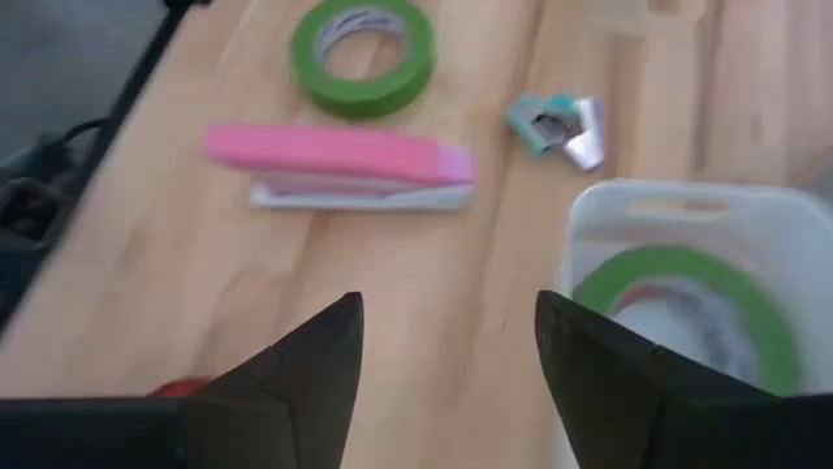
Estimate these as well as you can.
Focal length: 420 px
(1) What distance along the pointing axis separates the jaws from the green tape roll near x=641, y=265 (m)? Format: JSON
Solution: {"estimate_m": 0.129}
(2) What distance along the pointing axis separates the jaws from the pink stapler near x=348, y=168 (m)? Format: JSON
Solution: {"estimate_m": 0.172}
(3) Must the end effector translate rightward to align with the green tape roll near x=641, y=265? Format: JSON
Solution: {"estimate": true}
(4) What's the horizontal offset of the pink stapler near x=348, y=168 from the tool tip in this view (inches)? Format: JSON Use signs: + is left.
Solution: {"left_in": 2.1}
